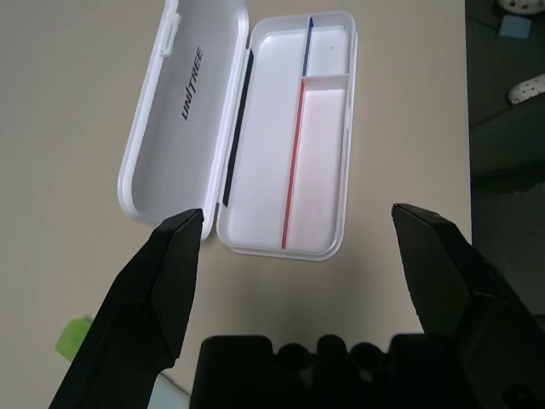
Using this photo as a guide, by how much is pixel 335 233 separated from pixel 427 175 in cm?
7.3

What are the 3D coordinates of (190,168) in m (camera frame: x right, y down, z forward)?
(-0.052, -0.023, 0.213)

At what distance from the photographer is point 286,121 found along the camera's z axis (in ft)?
0.838

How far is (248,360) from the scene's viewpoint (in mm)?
67

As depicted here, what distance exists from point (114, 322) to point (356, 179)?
191 mm

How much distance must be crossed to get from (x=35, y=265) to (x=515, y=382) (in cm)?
32.1

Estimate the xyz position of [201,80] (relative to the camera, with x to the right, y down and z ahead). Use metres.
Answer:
(-0.048, -0.083, 0.224)

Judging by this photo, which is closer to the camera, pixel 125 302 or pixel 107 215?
pixel 125 302

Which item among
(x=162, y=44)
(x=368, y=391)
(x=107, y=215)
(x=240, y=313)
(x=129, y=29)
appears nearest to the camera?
(x=368, y=391)

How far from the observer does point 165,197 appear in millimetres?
187

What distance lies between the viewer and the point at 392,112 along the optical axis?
0.242 meters

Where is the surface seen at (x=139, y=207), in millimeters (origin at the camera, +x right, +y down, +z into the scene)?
(-66, 2, 165)

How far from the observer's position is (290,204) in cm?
23.5

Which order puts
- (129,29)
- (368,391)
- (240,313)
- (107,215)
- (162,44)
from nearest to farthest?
(368,391) → (162,44) → (240,313) → (107,215) → (129,29)

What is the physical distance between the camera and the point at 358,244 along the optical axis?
0.220m

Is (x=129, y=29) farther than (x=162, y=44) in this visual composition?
Yes

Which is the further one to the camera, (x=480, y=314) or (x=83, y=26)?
(x=83, y=26)

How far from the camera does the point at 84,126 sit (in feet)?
1.003

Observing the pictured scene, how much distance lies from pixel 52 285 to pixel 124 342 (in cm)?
24.2

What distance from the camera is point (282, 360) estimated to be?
0.069m

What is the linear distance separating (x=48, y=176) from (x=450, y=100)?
0.335 metres

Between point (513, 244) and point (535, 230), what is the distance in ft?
0.199

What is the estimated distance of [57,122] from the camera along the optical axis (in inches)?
12.42
